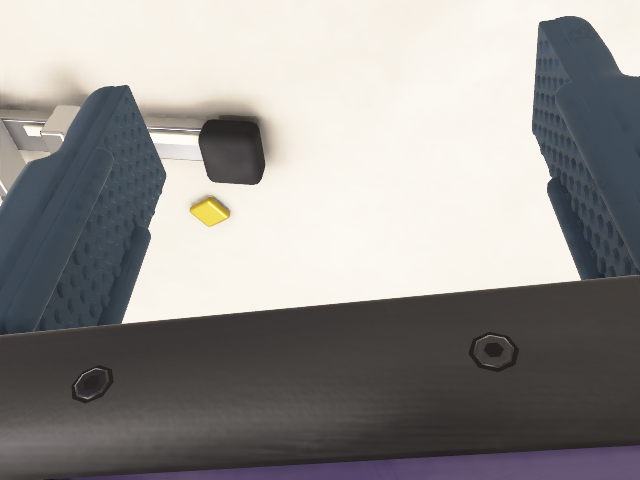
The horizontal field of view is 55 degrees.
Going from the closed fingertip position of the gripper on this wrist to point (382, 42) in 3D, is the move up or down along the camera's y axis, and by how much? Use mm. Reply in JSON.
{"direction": "up", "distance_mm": 98}

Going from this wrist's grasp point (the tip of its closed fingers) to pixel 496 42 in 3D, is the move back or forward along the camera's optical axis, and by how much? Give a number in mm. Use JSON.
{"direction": "forward", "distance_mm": 242}

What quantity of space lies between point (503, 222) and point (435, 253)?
0.234 feet

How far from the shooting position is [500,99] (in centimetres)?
42.4

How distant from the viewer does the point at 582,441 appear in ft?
0.174

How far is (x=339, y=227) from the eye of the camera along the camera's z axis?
553 mm

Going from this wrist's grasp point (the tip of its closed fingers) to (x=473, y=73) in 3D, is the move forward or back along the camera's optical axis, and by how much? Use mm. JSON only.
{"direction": "forward", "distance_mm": 262}

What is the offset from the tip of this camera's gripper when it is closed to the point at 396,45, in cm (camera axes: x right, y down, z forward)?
(4.7, -9.6, 25.4)

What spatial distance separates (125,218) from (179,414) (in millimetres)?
84

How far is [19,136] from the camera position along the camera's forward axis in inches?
19.88

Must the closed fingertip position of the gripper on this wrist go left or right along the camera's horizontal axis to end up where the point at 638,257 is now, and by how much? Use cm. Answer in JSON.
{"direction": "right", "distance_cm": 4.0}

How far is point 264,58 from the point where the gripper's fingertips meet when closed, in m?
0.296

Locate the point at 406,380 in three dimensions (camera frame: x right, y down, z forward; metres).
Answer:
(0.009, 0.014, 0.061)

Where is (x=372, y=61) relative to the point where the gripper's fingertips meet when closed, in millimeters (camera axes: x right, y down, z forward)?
(32, -89, 266)

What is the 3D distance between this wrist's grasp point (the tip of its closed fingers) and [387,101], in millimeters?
301

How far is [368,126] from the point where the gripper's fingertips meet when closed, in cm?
31.6

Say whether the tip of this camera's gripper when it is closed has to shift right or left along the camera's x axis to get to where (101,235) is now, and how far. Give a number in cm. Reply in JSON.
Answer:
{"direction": "left", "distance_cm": 4.8}

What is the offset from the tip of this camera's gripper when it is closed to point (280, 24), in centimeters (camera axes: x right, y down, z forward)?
(-2.9, -11.0, 25.5)

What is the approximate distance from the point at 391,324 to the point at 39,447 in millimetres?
39

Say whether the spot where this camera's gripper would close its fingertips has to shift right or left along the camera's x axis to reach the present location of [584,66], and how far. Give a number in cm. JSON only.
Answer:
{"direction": "right", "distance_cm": 4.7}
